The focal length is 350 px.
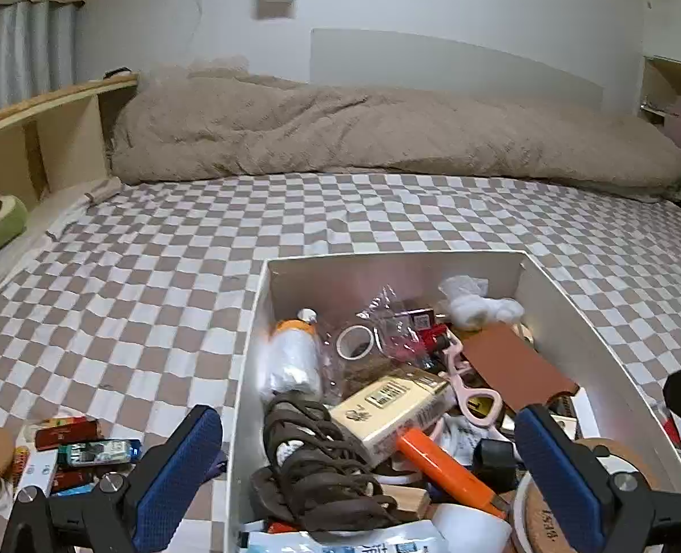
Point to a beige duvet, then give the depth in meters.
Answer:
(369, 139), 0.863 meters

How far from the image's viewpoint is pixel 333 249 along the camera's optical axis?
54.9 cm

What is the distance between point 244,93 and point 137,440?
2.792 feet

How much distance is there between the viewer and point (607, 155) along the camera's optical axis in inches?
31.64

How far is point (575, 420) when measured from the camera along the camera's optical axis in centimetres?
19.2

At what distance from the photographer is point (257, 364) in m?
0.235

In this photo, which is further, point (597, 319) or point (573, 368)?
point (597, 319)

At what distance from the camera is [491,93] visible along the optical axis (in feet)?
3.433

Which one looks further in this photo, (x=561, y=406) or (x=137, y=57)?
(x=137, y=57)

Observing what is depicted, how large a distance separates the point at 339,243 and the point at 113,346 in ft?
1.213

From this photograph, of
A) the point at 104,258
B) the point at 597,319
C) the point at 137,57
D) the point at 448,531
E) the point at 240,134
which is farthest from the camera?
the point at 137,57

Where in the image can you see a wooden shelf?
(9, 145)

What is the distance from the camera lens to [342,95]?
901 mm

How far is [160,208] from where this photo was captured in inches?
26.80

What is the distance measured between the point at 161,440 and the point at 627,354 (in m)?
0.561

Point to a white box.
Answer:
(586, 333)

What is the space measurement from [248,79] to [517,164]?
2.605 ft

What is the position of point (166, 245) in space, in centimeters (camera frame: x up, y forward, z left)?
(5.9, 55.4, 30.1)

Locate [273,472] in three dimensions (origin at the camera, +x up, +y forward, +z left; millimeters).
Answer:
(-101, 160, 36)

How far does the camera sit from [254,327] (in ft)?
0.803
